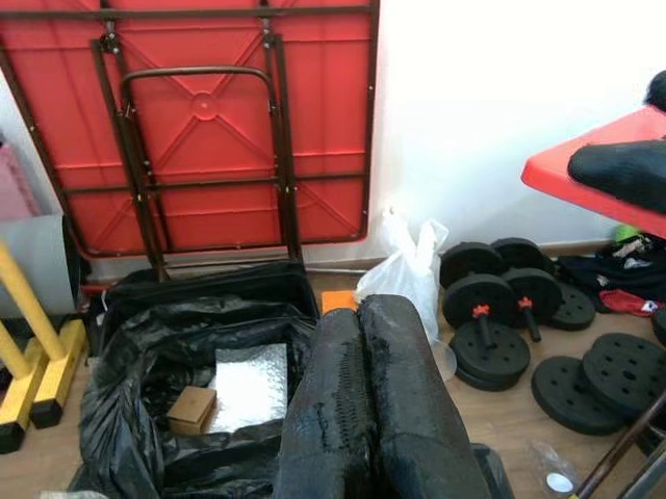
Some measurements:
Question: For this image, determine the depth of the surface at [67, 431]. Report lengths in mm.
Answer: 1000 mm

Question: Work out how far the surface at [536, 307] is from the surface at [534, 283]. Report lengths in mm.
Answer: 90 mm

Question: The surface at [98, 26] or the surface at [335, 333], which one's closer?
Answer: the surface at [335, 333]

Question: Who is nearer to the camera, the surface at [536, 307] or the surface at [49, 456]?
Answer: the surface at [49, 456]

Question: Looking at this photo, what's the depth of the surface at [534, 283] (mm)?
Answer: 1195 mm

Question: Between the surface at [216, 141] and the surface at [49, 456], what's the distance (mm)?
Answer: 841 mm

